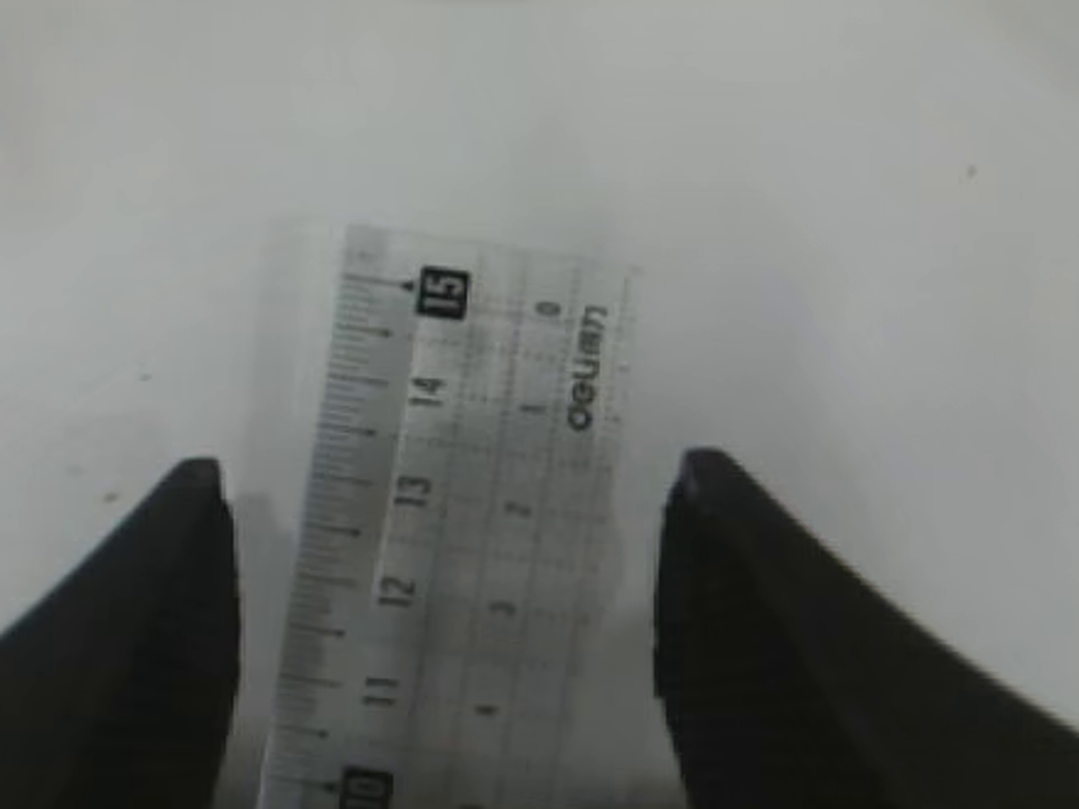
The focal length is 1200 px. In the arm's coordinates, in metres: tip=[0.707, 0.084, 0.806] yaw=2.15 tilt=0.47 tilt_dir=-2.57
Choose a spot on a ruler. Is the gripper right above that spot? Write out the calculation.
Ruler: pixel (460, 532)
Spot straight below the gripper: (438, 475)
Gap right in the picture ≈ 0.003 m
Gap up in the picture ≈ -0.006 m
Picture right, in the arm's axes = (cos(yaw), sin(yaw)) = (cos(2.15), sin(2.15)) = (-0.547, 0.837)
Picture up, in the arm's axes = (-sin(yaw), cos(yaw)) = (-0.837, -0.547)
Move = gap right × picture right + gap up × picture up = 0.003 × (-0.547, 0.837) + (-0.006) × (-0.837, -0.547) = (0.003, 0.006) m
New position = tip + move = (0.707, 0.084) + (0.003, 0.006) = (0.710, 0.090) m
Distance to move = √(0.003² + 0.006²) = 0.007 m
Lined up (within 0.02 m)? 0.007 < 0.02, so yes
